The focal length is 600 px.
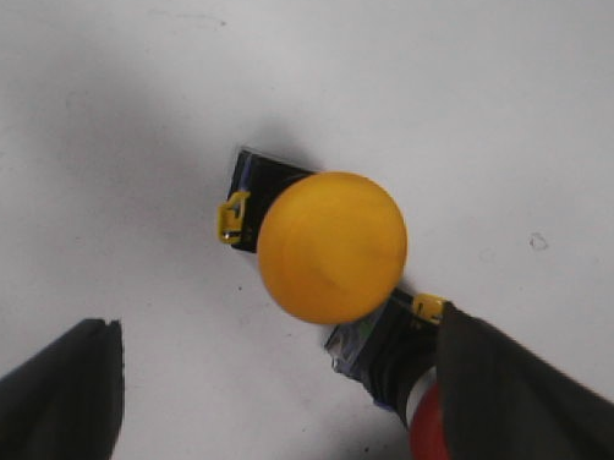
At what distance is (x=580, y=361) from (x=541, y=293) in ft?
0.133

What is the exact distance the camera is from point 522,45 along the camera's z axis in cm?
23.2

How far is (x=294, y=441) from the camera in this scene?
0.794 ft

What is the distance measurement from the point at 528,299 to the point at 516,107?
0.081 meters

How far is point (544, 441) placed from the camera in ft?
0.278

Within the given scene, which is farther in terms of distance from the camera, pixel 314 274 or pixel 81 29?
pixel 81 29

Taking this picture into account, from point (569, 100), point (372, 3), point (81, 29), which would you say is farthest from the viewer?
point (569, 100)

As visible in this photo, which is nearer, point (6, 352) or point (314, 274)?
point (314, 274)

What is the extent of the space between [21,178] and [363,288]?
11.9 cm

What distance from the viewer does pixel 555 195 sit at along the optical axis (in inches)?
9.89

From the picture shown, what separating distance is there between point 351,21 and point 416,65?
0.030 metres

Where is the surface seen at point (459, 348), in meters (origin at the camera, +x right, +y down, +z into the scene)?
(0.028, 0.022, 0.114)

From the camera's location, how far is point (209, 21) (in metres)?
0.199

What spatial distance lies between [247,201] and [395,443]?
0.134 metres

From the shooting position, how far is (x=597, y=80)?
0.245m

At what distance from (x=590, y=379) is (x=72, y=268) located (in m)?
0.225

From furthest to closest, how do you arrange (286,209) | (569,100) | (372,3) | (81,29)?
1. (569,100)
2. (372,3)
3. (81,29)
4. (286,209)

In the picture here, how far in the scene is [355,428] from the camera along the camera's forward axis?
0.248 m

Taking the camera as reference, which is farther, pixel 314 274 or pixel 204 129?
pixel 204 129

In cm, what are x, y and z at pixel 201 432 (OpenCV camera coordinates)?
(-4.0, 7.7, 23.0)

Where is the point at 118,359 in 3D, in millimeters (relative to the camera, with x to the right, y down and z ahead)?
(-37, 25, 115)

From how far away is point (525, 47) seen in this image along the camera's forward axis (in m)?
0.233

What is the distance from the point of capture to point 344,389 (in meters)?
0.244
